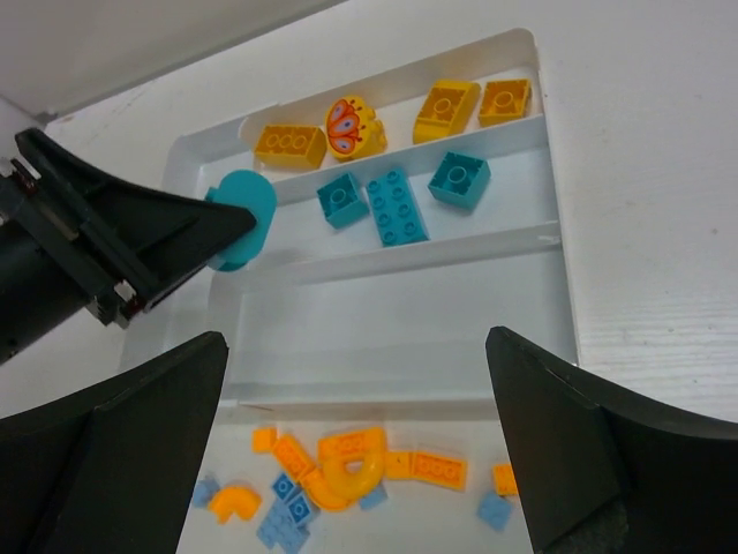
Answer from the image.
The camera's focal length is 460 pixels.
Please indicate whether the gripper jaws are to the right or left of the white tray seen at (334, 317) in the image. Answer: Right.
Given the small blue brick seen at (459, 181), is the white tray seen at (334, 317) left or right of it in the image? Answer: Left.
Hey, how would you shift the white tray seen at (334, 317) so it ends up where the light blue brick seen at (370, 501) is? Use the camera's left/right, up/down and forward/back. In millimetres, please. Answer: 27 mm right, then 109 mm down, then 65 mm back.
